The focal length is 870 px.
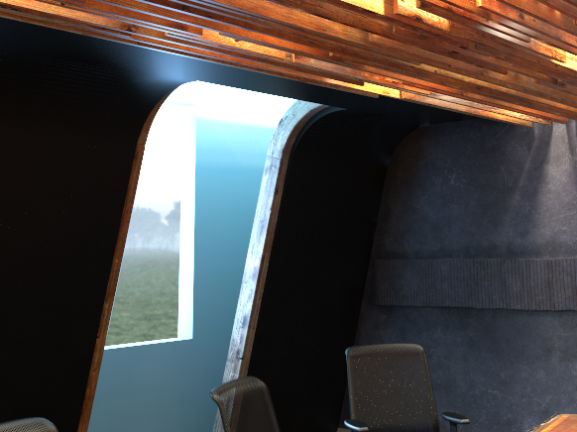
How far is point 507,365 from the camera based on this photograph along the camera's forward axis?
8.17 meters

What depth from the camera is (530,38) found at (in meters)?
4.65

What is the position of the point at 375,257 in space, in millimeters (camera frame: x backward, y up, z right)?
(-9127, -411, 894)

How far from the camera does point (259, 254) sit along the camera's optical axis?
7942 millimetres

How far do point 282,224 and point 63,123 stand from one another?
8.43 feet

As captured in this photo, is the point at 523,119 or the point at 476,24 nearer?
the point at 476,24

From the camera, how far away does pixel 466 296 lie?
331 inches

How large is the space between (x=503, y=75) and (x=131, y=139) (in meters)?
2.73

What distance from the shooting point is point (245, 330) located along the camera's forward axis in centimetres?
803

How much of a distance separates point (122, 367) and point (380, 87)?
11.6ft

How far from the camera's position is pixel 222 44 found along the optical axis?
14.8 ft

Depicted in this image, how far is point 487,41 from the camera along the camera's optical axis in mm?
4562

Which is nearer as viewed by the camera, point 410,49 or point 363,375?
point 410,49

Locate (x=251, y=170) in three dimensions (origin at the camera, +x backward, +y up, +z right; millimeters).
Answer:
(-9246, 476, -390)

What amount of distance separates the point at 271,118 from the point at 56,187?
3769 mm

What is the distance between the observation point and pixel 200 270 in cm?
867

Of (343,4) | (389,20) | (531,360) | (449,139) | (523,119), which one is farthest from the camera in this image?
(449,139)

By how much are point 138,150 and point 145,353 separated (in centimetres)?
229

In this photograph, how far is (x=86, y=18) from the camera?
4031 mm

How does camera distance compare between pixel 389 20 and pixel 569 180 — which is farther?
pixel 569 180

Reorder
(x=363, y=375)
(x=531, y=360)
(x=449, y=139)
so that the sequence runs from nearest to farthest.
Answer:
(x=363, y=375), (x=531, y=360), (x=449, y=139)

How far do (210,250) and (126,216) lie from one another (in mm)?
2184

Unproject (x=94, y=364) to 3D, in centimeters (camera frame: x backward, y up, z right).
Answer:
(-680, -106, -142)
